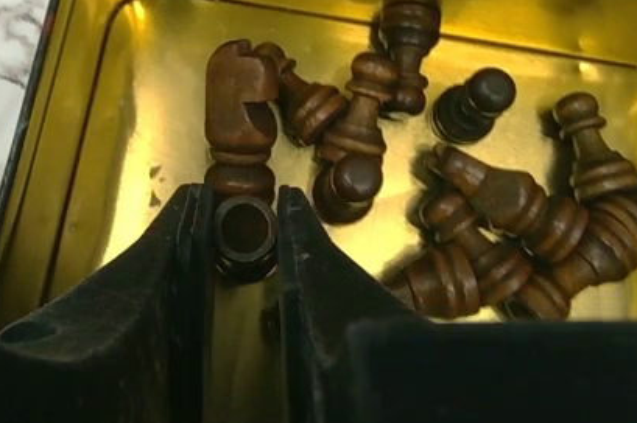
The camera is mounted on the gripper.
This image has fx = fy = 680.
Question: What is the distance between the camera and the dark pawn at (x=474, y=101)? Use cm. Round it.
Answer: That's 16 centimetres.

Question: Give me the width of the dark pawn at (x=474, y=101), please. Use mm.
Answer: 13 millimetres, roughly.

